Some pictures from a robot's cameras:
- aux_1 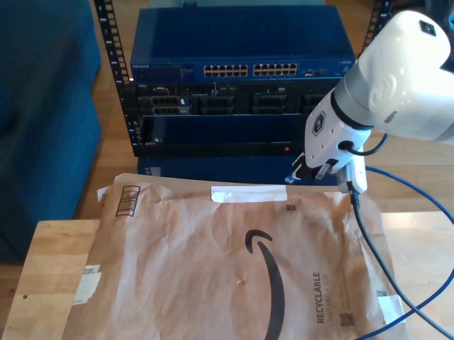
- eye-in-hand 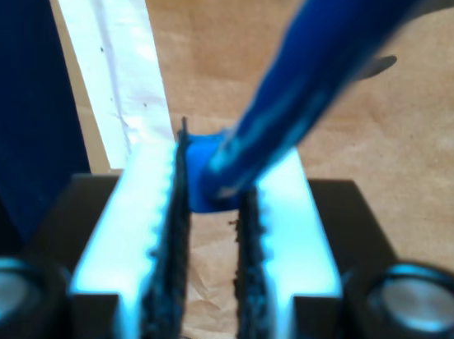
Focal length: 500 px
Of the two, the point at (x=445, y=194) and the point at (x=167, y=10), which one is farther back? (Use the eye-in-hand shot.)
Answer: The point at (x=445, y=194), it's more distant.
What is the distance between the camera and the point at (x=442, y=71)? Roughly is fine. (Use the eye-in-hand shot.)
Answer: The depth is 26 centimetres.
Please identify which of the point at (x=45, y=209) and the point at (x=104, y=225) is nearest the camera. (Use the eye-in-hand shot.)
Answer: The closer one is the point at (x=104, y=225).
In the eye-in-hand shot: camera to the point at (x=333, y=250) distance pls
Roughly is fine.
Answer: Somewhere near 8 centimetres.
